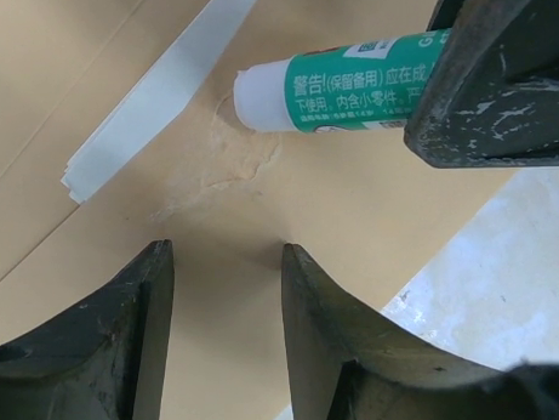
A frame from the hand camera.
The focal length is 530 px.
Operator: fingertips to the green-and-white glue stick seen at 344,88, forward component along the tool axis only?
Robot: 0.9 cm
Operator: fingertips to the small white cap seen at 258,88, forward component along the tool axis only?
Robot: 2.1 cm
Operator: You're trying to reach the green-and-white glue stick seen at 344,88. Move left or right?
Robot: Right
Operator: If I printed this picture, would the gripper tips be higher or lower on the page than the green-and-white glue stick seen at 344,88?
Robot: Lower
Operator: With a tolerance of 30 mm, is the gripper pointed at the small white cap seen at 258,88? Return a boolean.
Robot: False
